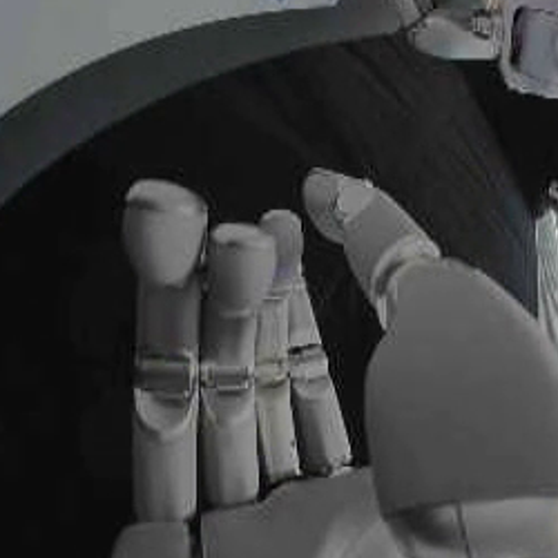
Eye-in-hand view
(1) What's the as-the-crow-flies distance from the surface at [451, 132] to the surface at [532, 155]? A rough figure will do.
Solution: Approximately 1.26 metres.
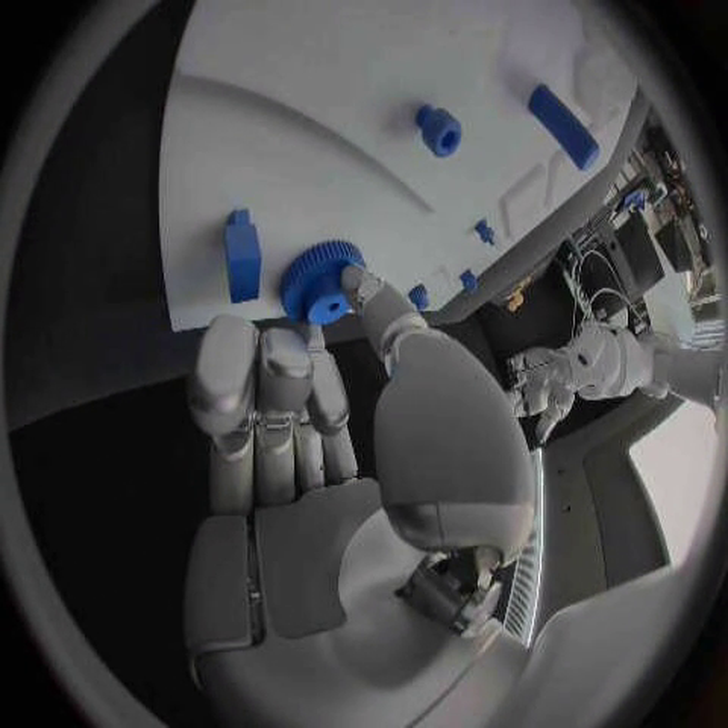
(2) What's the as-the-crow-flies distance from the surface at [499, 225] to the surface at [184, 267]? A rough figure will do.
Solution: Approximately 0.28 metres.
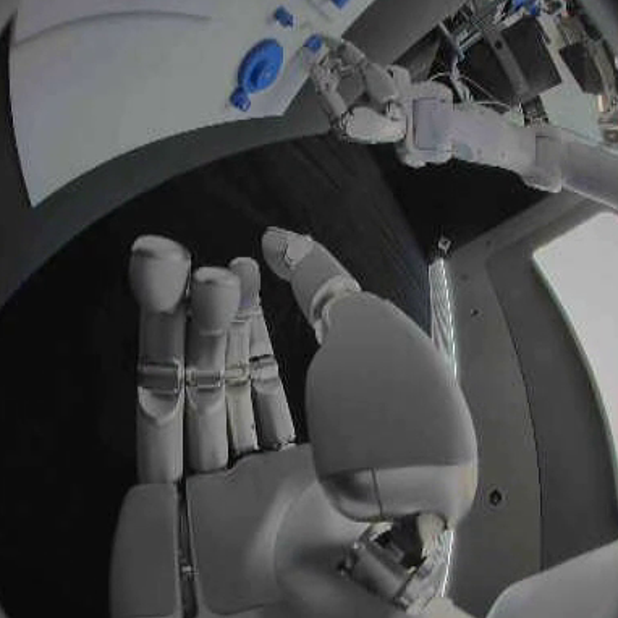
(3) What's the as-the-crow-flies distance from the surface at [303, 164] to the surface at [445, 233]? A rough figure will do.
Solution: Approximately 2.24 metres.
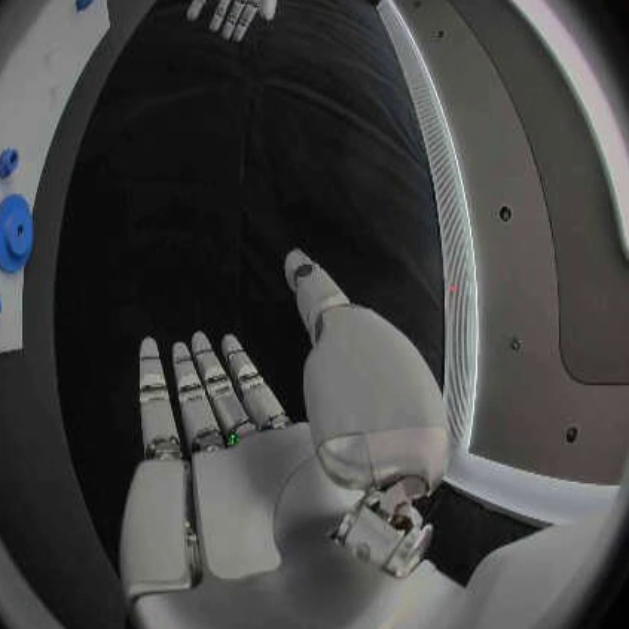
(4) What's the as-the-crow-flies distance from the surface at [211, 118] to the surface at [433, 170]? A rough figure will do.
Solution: Approximately 1.42 metres.
